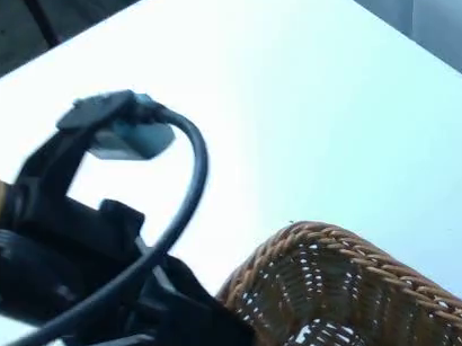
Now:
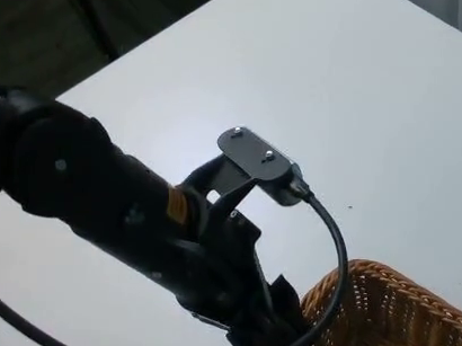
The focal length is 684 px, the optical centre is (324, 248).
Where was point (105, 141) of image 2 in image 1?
moved
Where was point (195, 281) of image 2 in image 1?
moved
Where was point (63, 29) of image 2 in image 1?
[8, 15]
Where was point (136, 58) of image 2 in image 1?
[68, 51]
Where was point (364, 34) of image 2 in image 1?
[312, 38]
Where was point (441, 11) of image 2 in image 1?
[393, 18]
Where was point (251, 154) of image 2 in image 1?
moved
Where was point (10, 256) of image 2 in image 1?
out of view
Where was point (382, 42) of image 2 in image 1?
[330, 47]
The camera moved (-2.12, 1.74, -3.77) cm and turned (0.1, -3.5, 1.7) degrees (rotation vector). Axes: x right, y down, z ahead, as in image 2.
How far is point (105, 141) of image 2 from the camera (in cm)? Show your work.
In image 1: it moved, so can't triangulate
Depth ≈ 35.7 cm
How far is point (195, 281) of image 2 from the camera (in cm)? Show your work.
In image 1: it moved, so can't triangulate
Depth ≈ 42.8 cm
